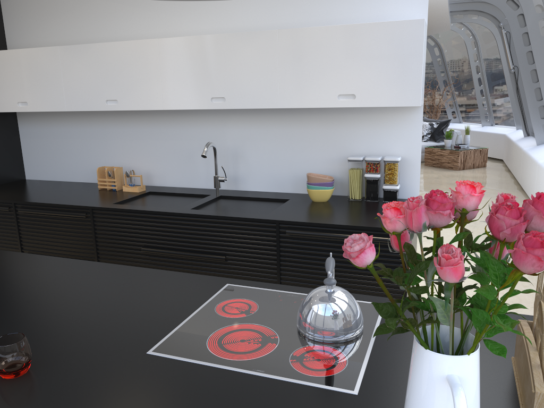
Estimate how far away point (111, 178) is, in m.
3.983
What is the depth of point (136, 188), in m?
3.889
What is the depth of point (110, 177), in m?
3.969
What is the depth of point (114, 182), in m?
3.983
